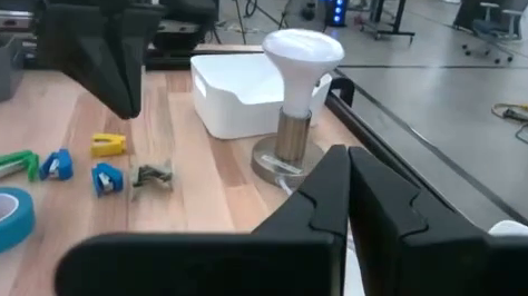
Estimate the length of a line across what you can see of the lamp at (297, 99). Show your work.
Real size ≈ 18.6 cm
Opposite edges: (290, 186), (304, 30)
Size in the image = √((304 - 290)² + (186 - 30)²) = 157 px
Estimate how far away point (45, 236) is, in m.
0.320
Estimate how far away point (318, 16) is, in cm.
481.0
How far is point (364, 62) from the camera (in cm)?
378.8
